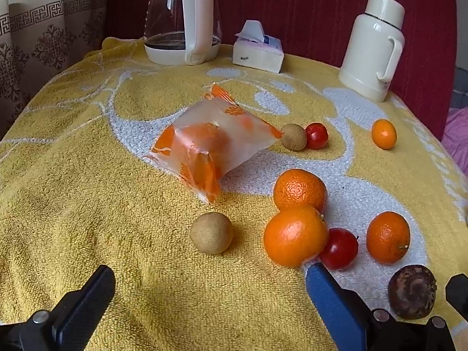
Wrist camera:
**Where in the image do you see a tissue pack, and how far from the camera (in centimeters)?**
(258, 52), 37.1 centimetres

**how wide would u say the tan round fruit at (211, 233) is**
approx. 2.6 centimetres

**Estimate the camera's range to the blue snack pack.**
I don't see a blue snack pack.

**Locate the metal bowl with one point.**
This image doesn't seem to have a metal bowl in it.

